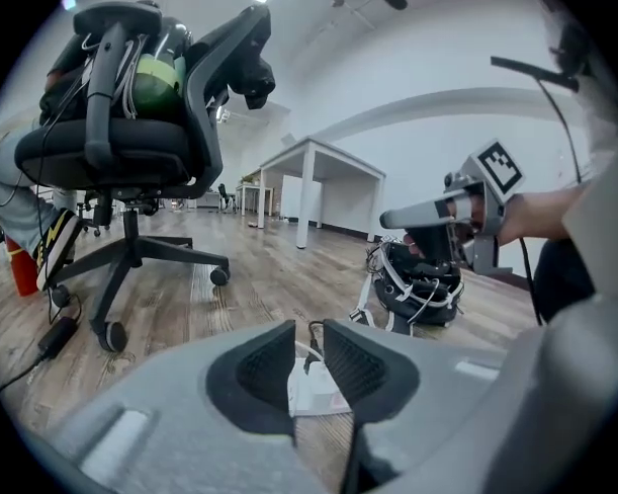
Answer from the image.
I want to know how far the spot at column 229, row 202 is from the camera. 4.045 m
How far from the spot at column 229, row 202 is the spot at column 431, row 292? 4.759 m
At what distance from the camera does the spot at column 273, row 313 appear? 0.389 m
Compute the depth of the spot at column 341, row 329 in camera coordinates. 0.093 m
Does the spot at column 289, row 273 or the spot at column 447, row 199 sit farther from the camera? the spot at column 289, row 273
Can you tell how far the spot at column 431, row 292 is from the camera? 0.353 m
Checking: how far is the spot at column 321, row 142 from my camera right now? 0.911 m
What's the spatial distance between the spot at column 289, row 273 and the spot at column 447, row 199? 0.599 m
